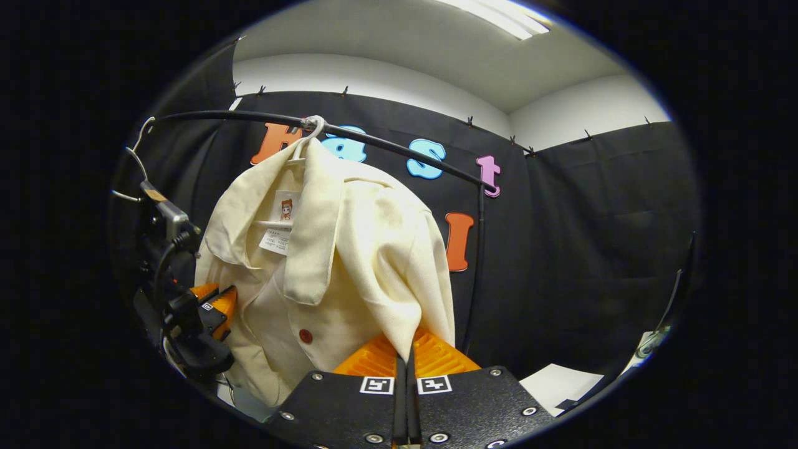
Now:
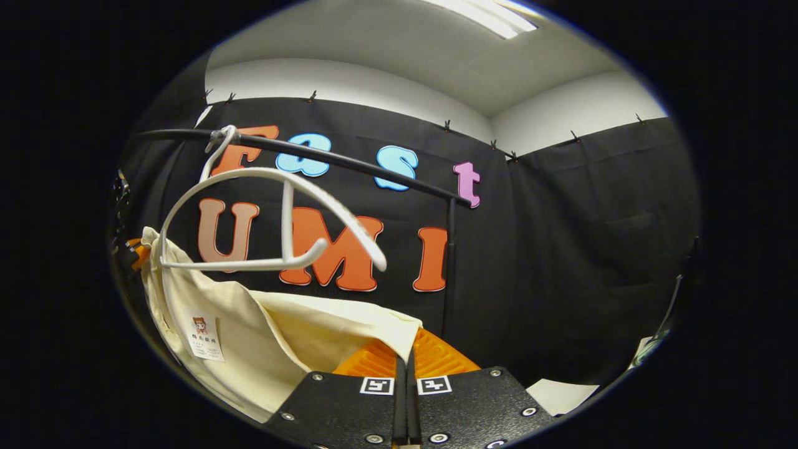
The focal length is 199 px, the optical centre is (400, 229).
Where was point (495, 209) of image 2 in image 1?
[513, 199]
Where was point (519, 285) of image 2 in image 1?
[534, 272]
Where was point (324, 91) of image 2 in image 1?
[354, 86]
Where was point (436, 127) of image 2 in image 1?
[460, 122]
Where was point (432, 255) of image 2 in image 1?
[457, 238]
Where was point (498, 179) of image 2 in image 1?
[517, 172]
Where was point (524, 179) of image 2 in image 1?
[541, 173]
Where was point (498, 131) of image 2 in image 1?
[516, 127]
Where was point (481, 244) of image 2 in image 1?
[501, 231]
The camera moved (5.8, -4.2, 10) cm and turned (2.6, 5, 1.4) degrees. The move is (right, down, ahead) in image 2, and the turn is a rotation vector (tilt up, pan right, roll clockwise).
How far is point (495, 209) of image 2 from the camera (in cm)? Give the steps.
Match in image 1: (513, 199)
Lens distortion: too large to triangulate
Estimated depth ≈ 108.1 cm
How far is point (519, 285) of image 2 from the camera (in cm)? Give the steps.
Match in image 1: (534, 272)
Lens distortion: too large to triangulate
Estimated depth ≈ 99.8 cm
